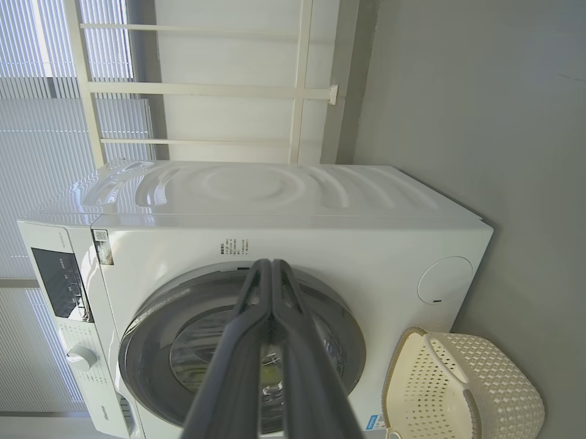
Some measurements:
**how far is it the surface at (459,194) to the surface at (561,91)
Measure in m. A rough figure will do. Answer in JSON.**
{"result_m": 0.25}

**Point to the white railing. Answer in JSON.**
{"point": [214, 92]}

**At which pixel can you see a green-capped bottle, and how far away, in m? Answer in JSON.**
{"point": null, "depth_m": null}

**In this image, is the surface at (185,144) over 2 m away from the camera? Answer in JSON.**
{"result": false}

